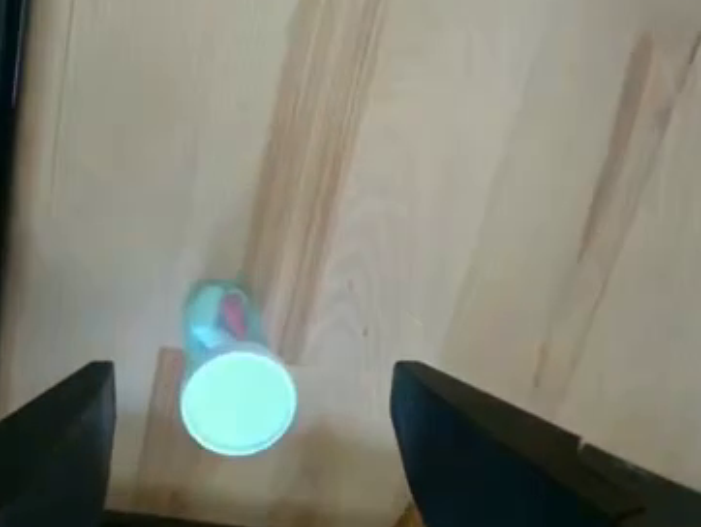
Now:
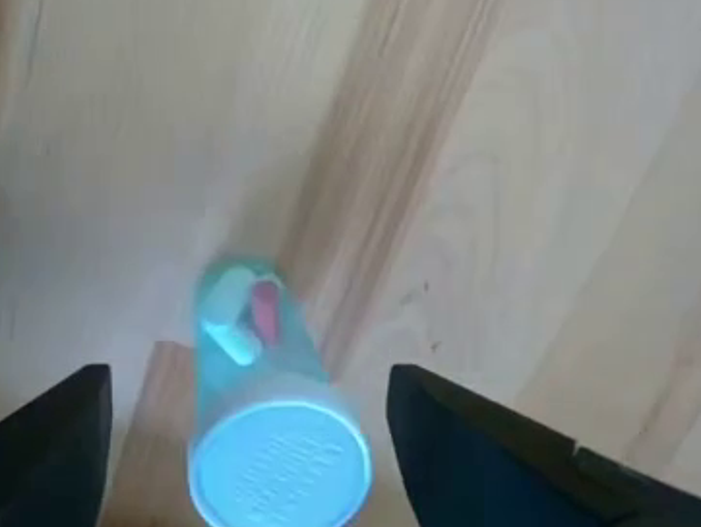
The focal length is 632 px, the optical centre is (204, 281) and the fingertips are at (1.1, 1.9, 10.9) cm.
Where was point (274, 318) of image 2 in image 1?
[240, 319]
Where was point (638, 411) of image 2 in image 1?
[528, 366]
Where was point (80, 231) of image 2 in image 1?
[97, 273]
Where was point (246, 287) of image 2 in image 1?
[218, 299]
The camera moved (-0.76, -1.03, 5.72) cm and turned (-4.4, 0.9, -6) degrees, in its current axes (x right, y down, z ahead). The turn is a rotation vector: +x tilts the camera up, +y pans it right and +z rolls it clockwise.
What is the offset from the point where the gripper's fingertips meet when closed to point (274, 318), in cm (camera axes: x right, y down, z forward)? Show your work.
Same point in image 1: (240, 319)
Lens distortion: small
With the camera's turn undone = (240, 319) rotated by (4.4, -0.9, 6) degrees = (228, 274)
Shift in x = 228 − 274 = -46 px
Pixels from centre = 228 − 204 = 24 px
Depth = (focal length × move right − pixels from centre × move ahead) ÷ shift = (632 × (-0.76) − 24 × 5.72) ÷ (-46) = (-480.32 − 137.28) ÷ (-46) = -617.6 ÷ (-46) = 13.4 cm
Right of the camera = (x − centre x) × depth ÷ focal length = (274 − 204) × 13.4 ÷ 632 = 1.5 cm
Down from the camera = (y − centre y) × depth ÷ focal length = (318 − 281) × 13.4 ÷ 632 = 0.8 cm
From the fingertips = (right, down, depth) − fingertips = (1.5, 0.8, 13.4) − (1.1, 1.9, 10.9) = (0.4, -1.1, 2.5) cm
Would the fingertips close on that exact spot? no
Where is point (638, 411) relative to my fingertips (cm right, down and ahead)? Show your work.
Same point in image 1: (528, 366)
Lens distortion: small
With the camera's turn undone = (528, 366) rotated by (4.4, -0.9, 6) degrees = (505, 349)
Shift in x = 505 − 638 = -133 px
Pixels from centre = 505 − 204 = 301 px
Depth = (focal length × move right − pixels from centre × move ahead) ÷ shift = (632 × (-0.76) − 301 × 5.72) ÷ (-133) = (-480.32 − 1721.72) ÷ (-133) = -2202.04 ÷ (-133) = 16.6 cm
Right of the camera ≈ 11.6 cm
Down from the camera ≈ 3.4 cm
From the fingertips = (right, down, depth) − fingertips = (11.6, 3.4, 16.6) − (1.1, 1.9, 10.9) = (10.5, 1.5, 5.7) cm
Would the fingertips close on that exact spot? no
